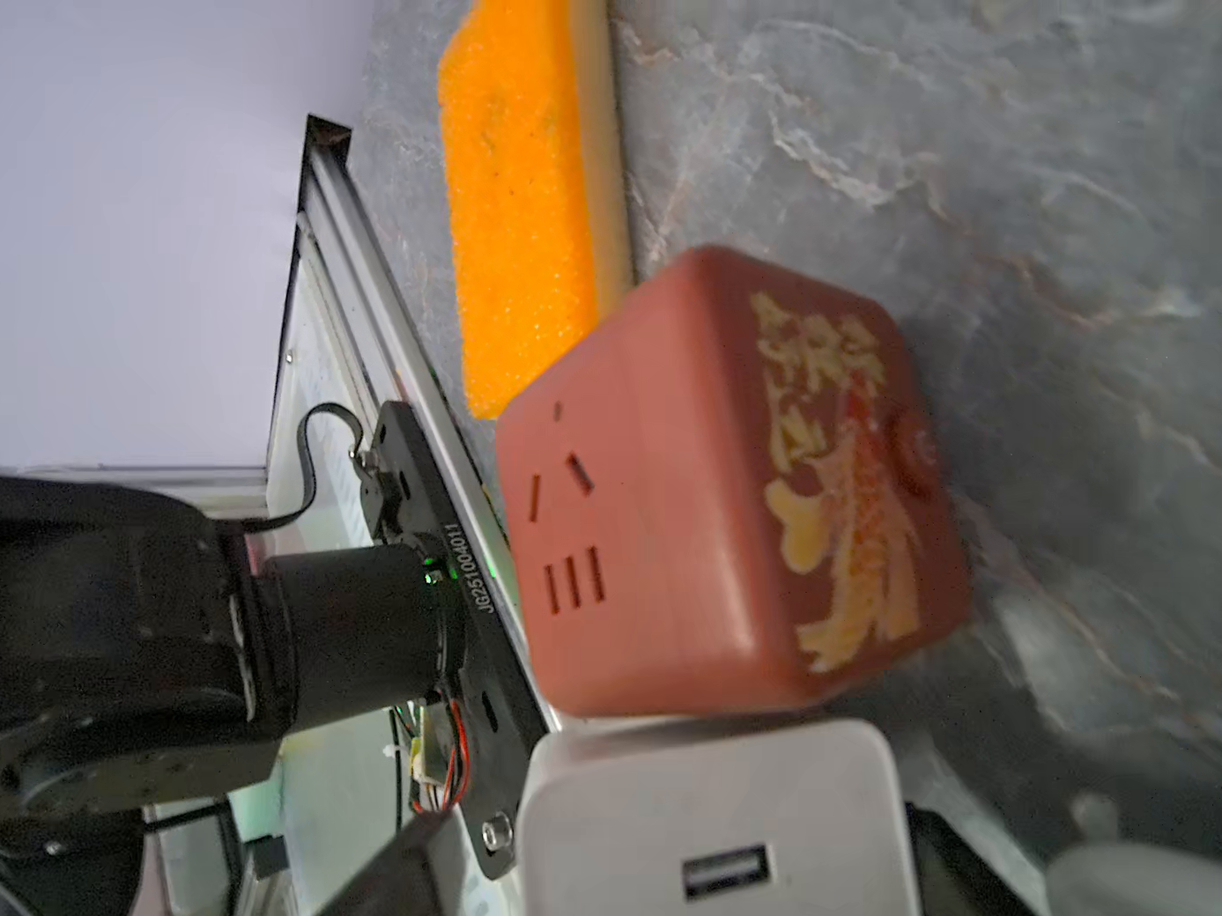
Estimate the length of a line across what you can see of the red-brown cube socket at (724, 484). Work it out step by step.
Physical size ≈ 7.1 cm
Edges: (510, 543), (929, 429)
Size in the image = √((929 - 510)² + (543 - 429)²) = 434 px
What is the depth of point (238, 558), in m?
0.191
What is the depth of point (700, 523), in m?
0.072
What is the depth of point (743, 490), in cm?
6.9
